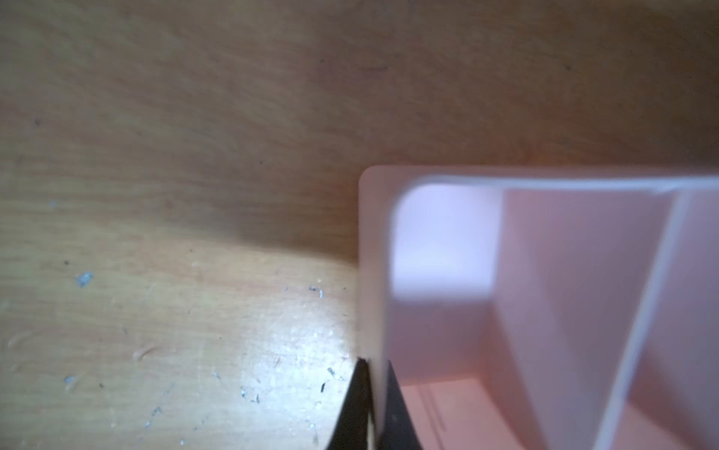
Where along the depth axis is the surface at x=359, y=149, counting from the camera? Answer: about 4.4 in
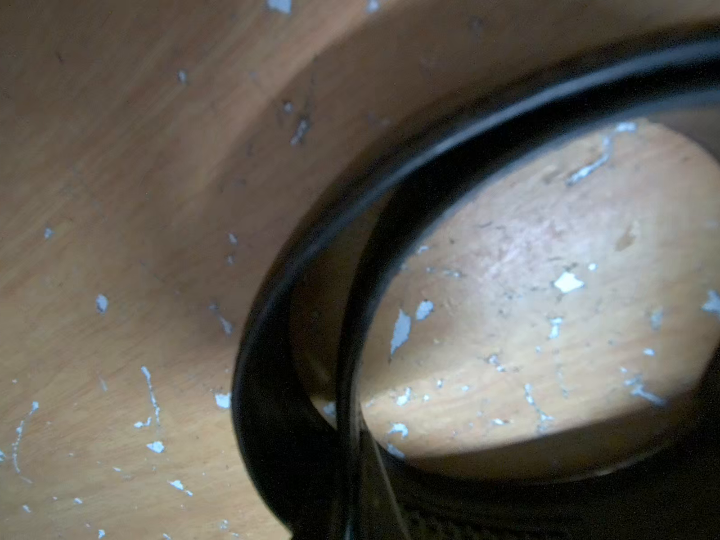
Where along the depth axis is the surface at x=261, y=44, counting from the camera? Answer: about 2.4 in
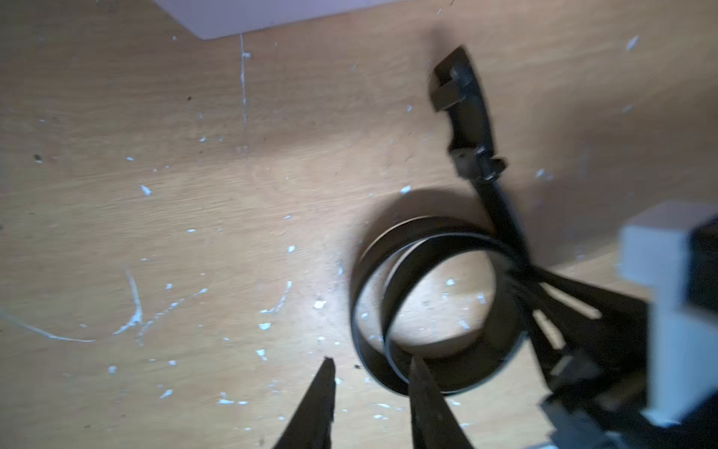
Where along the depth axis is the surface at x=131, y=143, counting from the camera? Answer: about 6.7 in
